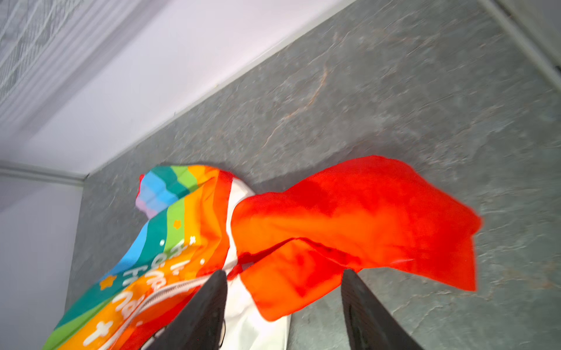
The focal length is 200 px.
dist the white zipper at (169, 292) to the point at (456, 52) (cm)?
Close to 53.9 centimetres.
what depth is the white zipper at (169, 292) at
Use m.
I'd estimate 0.309 metres.
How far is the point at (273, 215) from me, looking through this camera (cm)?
It's 26.5 centimetres away.
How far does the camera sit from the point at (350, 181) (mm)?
It's about 232 millimetres away.
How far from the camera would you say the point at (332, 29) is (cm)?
Roughly 37.6 centimetres.
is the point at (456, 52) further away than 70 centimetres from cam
no
